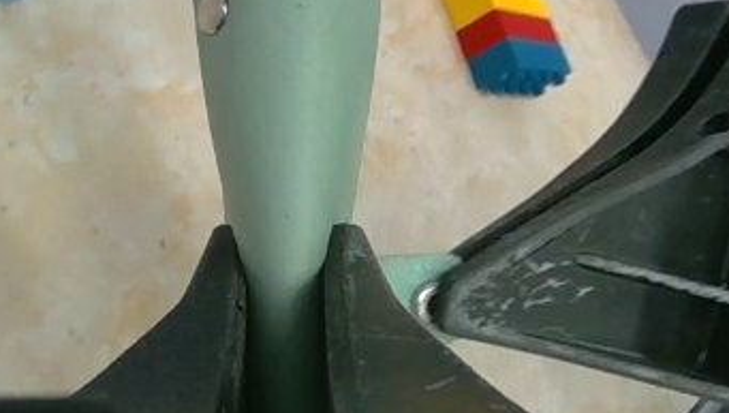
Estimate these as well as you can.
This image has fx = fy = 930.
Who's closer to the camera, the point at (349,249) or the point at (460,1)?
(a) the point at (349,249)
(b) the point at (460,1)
(a) the point at (349,249)
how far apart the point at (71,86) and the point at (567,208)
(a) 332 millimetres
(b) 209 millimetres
(b) 209 millimetres
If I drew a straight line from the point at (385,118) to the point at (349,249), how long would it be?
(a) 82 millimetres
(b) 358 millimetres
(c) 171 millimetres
(b) 358 millimetres
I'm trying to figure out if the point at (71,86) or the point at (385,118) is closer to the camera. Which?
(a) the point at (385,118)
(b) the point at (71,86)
(b) the point at (71,86)
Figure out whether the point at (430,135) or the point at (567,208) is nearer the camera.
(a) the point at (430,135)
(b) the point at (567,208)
(b) the point at (567,208)
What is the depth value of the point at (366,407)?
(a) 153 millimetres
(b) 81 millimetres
(b) 81 millimetres
